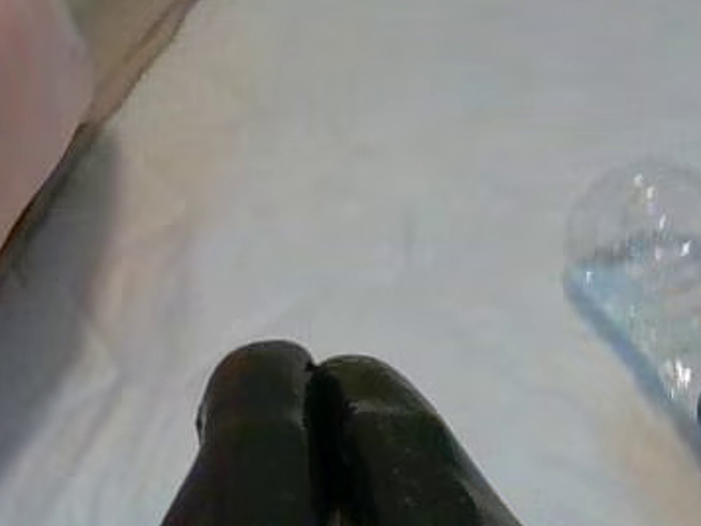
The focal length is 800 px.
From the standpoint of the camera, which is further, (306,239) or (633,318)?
(306,239)

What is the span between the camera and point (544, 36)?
0.574 m

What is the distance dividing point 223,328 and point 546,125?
225 mm

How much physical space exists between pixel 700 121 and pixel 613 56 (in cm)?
9.8

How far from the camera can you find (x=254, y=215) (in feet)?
1.512

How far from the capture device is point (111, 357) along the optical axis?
0.387 metres

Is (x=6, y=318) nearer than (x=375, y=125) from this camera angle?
Yes

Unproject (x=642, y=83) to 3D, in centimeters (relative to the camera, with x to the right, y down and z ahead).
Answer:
(16.8, -10.3, 49.8)

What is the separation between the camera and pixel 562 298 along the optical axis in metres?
0.360

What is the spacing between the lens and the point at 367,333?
14.38 inches

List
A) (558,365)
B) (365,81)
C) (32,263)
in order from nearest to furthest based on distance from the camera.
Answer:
1. (558,365)
2. (32,263)
3. (365,81)

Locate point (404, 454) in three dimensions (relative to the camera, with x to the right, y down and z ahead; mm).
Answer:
(5, 17, 72)

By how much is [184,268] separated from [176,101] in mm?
227

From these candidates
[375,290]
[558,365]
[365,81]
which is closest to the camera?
[558,365]

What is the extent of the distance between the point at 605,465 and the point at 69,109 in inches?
12.00

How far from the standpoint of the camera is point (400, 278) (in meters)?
0.391

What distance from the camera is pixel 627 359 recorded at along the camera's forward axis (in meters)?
0.328

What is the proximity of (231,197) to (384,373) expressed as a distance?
0.400 m

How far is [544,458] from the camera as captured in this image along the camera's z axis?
300 mm

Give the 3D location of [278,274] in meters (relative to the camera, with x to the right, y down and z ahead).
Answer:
(-0.038, 0.007, 0.412)

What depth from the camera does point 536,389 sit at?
0.324 m

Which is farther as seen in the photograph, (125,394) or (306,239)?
(306,239)

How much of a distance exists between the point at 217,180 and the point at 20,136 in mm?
156
